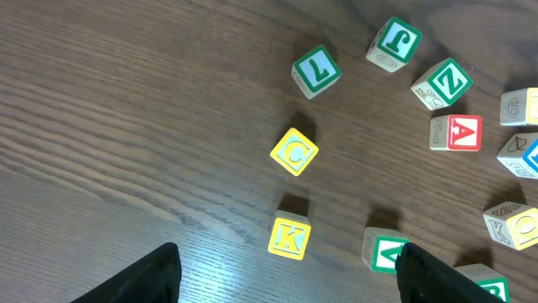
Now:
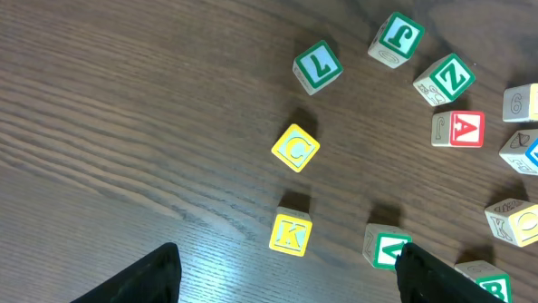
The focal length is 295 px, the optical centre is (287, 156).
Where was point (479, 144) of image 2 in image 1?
[477, 148]
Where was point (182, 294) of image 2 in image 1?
[181, 297]
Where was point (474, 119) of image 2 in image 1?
[471, 123]
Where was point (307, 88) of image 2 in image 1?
[306, 92]
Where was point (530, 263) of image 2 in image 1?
[528, 266]
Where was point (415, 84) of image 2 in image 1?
[413, 88]
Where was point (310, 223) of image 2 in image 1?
[308, 227]
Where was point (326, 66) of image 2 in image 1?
[325, 71]
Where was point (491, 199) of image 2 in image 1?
[489, 202]
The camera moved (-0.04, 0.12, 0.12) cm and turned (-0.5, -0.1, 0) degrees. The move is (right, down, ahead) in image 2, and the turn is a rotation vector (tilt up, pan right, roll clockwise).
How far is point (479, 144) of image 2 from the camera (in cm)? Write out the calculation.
In image 1: (477, 148)
Lens distortion: small
Corrected for the turn = (477, 148) rotated by (0.5, 0.1, 0) degrees = (478, 145)
Parallax in x = 478 − 479 = -1 px, too small to triangulate
Depth by eye ≈ 24.5 cm
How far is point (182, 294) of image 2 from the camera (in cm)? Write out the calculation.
In image 1: (181, 297)
Lens distortion: small
Corrected for the turn = (181, 297) rotated by (0.5, 0.1, 0) degrees = (182, 294)
Parallax in x = 182 − 182 = 0 px, too small to triangulate
Depth by eye ≈ 27.0 cm
